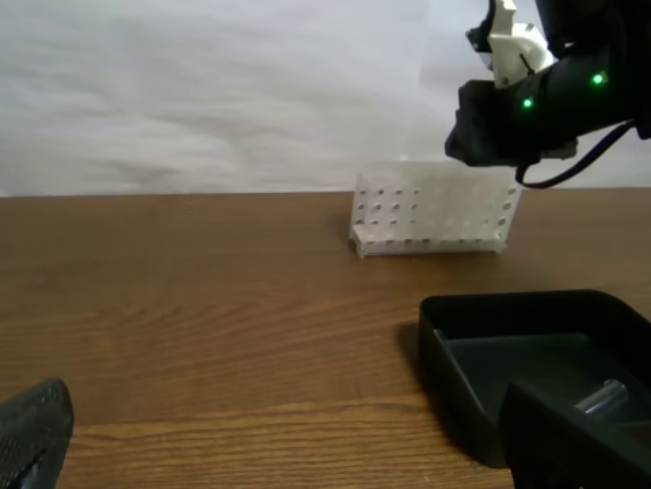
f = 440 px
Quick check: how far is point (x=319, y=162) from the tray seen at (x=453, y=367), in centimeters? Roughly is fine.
Estimated: 39 cm.
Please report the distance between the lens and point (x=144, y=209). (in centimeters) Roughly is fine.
Somewhere near 56 cm.
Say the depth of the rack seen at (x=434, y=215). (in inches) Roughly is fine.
Approximately 20 in.
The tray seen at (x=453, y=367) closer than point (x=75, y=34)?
yes
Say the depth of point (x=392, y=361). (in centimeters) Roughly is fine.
36 cm from the camera.
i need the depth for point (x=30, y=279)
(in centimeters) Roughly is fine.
Point (x=30, y=279) sits about 41 cm away.
